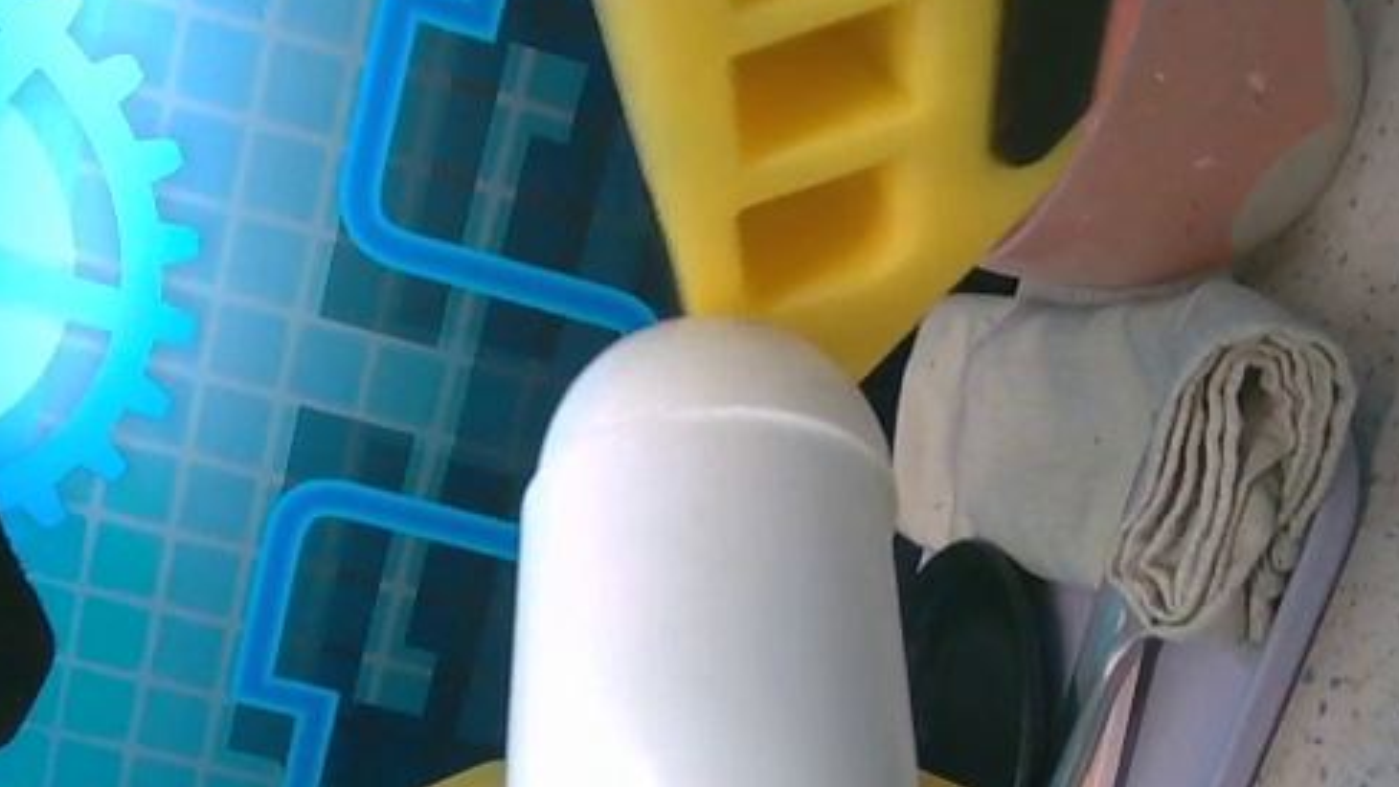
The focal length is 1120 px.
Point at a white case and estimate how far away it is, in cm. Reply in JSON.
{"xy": [710, 710], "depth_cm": 5.6}
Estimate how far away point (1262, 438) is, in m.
0.24
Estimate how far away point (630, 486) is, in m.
0.06
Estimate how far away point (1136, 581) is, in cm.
25.6
